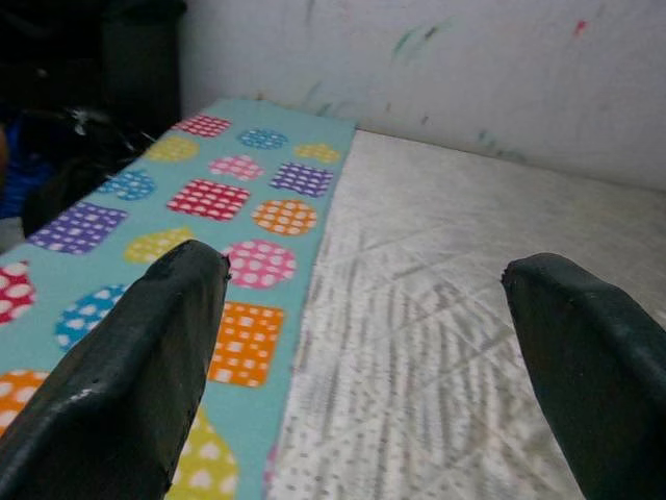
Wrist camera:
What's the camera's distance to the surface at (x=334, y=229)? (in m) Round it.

About 0.84 m from the camera.

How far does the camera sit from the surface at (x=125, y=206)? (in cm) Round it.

Maybe 79 cm.

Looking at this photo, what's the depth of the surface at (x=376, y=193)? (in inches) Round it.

It's about 39 in away.

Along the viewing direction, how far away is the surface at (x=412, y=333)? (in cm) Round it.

It's 64 cm away.

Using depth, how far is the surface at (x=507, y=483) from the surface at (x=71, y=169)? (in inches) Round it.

It comes to 40 in.

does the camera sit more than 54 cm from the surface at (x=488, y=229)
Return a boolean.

true

